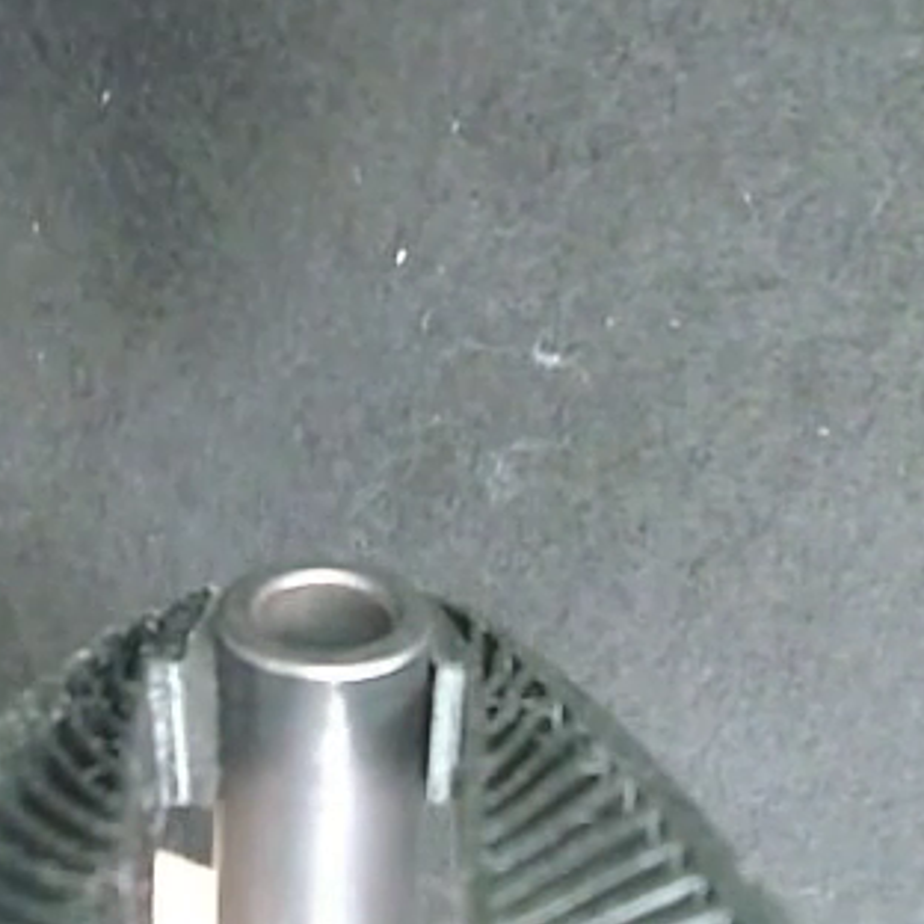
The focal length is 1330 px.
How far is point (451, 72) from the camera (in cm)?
15.7
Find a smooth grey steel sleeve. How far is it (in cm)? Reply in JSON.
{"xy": [291, 664], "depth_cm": 11.6}
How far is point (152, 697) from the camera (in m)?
0.117
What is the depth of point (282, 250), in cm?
16.5
